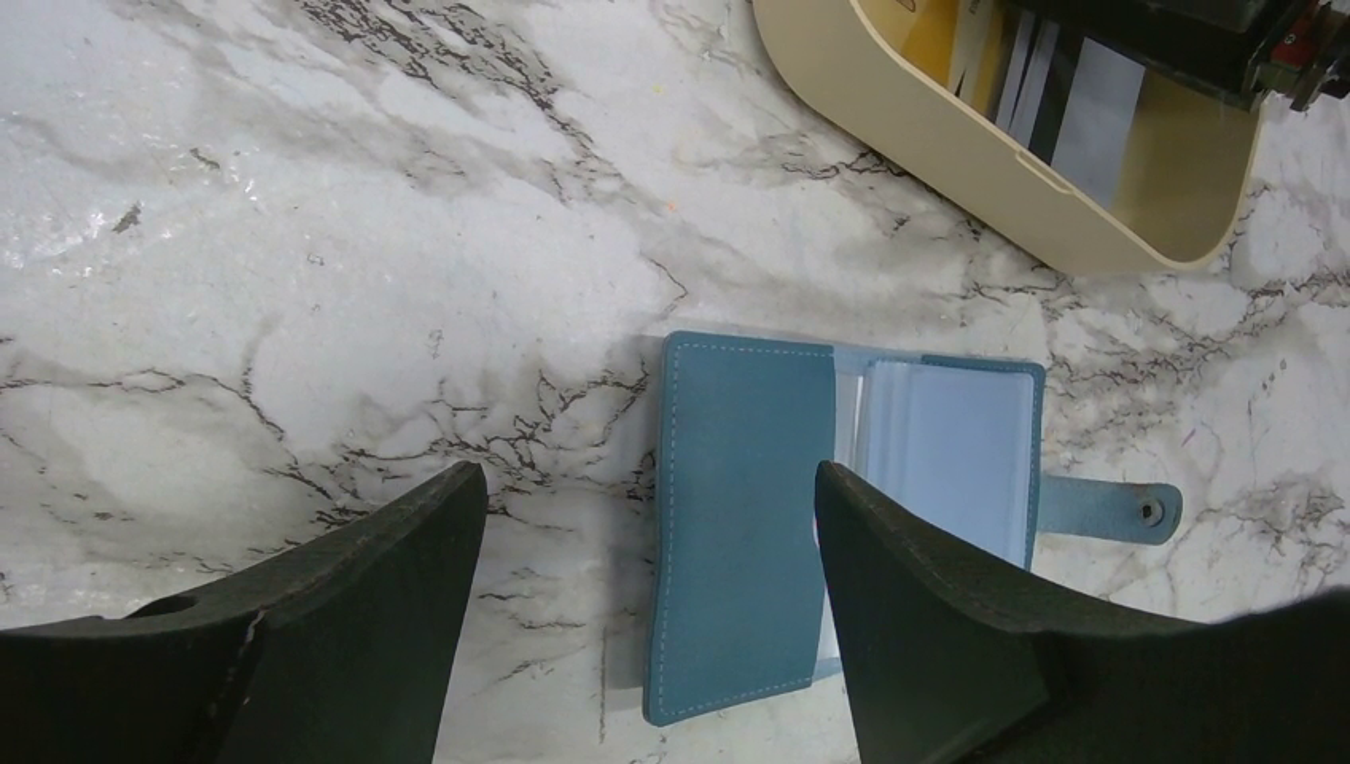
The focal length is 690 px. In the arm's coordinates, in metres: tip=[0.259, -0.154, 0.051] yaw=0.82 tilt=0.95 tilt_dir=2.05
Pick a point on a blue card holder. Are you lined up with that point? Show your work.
Blue card holder: at (925, 420)
Spot straight below the gripper: (590, 460)
Gap right in the picture: about 0.116 m
Gap up in the picture: about 0.009 m
Picture right, in the arm's axes = (cos(yaw), sin(yaw)) = (cos(0.82), sin(0.82)) = (0.682, 0.731)
Picture up, in the arm's axes = (-sin(yaw), cos(yaw)) = (-0.731, 0.682)
Move = gap right * picture right + gap up * picture up = 0.116 * (0.682, 0.731) + 0.009 * (-0.731, 0.682) = (0.073, 0.091) m
Target = tip + move = (0.259, -0.154) + (0.073, 0.091) = (0.332, -0.063) m
Length of the move = sqrt(0.073^2 + 0.091^2) = 0.117 m
Lined up (within 0.02 m)? 0.117 >= 0.02, so no
